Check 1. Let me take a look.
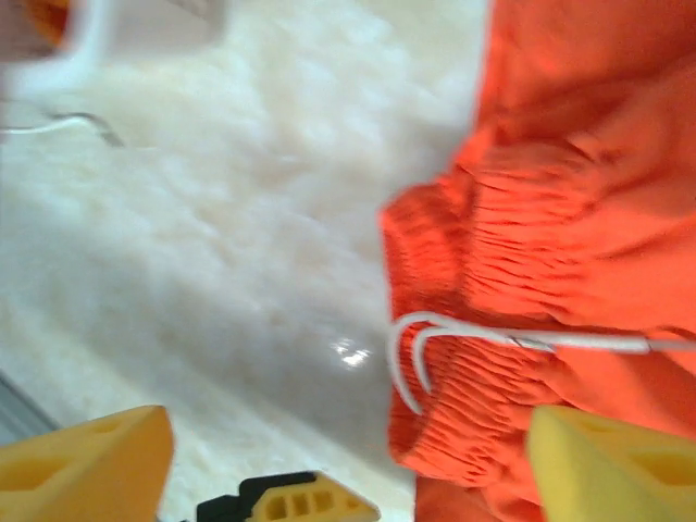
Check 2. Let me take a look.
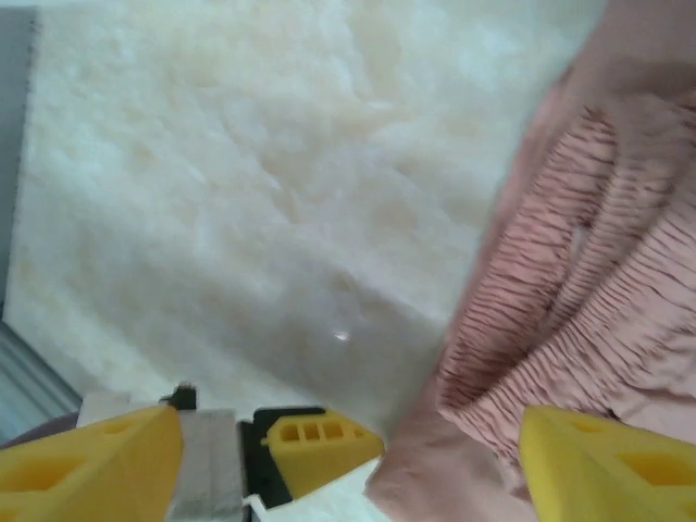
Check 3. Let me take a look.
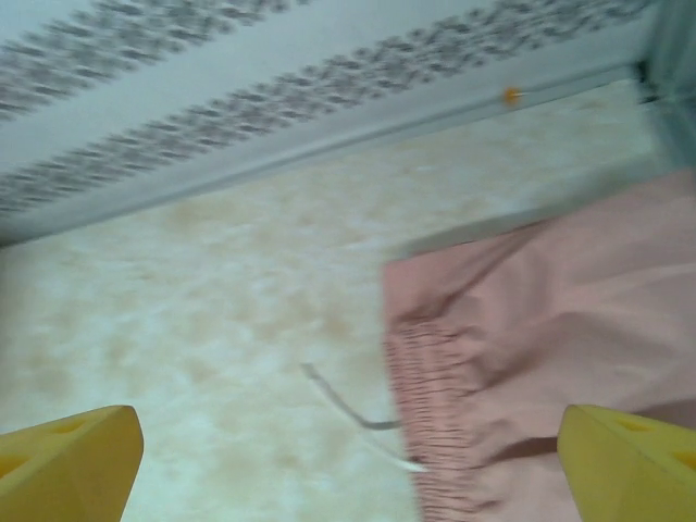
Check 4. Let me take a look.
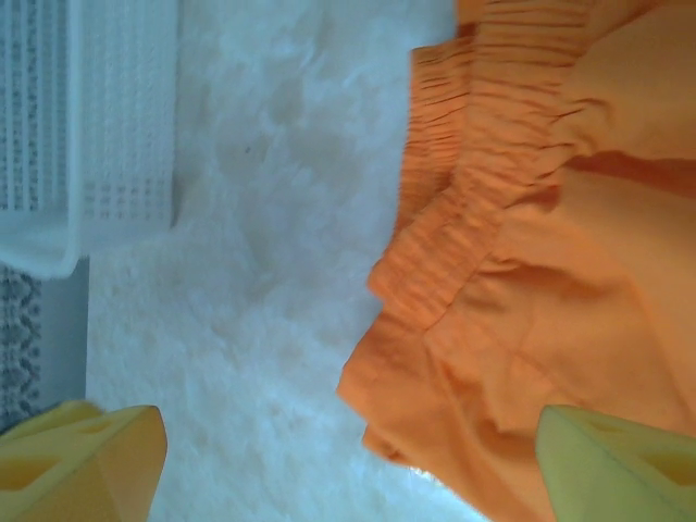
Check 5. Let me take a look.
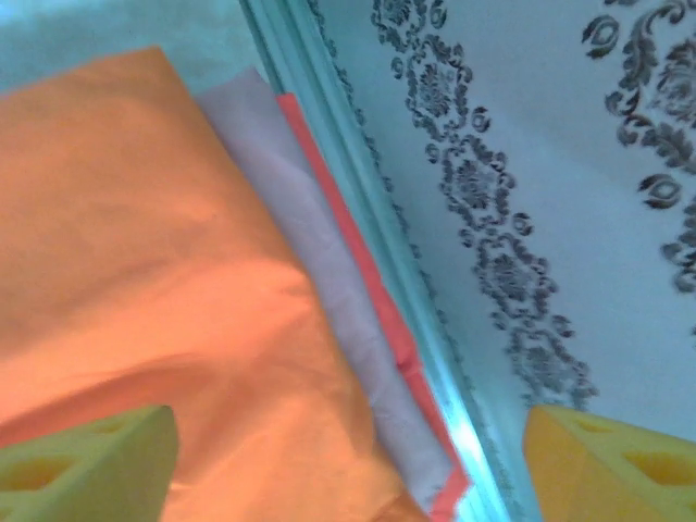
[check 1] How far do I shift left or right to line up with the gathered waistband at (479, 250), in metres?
0.051m to the right
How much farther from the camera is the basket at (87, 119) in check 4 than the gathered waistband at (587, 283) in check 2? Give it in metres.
0.144m
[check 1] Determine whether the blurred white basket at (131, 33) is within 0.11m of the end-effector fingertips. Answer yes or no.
no
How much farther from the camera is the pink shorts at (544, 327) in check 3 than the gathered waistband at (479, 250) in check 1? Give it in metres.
0.129m
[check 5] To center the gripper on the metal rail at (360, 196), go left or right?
right
